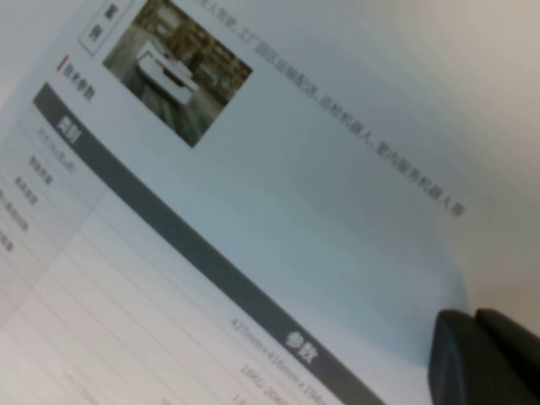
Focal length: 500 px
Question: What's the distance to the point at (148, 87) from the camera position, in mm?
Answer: Roughly 142 millimetres.

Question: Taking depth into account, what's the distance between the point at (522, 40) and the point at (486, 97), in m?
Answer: Roughly 0.015 metres.

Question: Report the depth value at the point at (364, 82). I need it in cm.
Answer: Roughly 12.7 centimetres.

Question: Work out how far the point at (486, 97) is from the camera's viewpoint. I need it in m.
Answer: Roughly 0.122 metres.

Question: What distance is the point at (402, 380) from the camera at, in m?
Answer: Roughly 0.125 metres.

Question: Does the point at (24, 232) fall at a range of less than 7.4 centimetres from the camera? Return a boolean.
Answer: False

